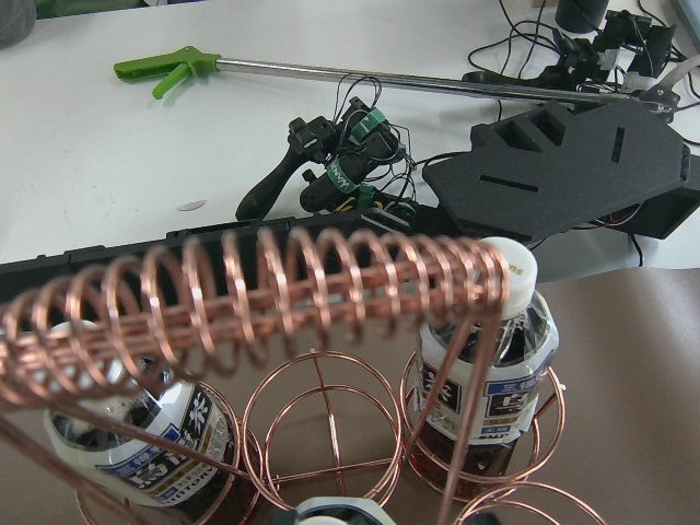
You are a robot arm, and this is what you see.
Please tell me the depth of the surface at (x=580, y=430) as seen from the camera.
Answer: around 37 centimeters
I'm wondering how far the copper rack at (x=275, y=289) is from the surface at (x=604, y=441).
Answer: around 36 centimeters
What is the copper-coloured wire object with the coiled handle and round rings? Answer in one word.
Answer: Rack
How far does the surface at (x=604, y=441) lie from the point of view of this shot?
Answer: around 37 centimeters
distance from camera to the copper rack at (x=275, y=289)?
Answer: around 10 centimeters
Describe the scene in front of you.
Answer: In front of you is a copper wire rack with a coiled handle, holding labelled bottles of dark liquid above a brown surface. Behind it is a white tabletop with black equipment and tangled cables. A long metal rod with a green grip also lies across the tabletop.
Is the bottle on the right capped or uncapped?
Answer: Capped, with a white cap
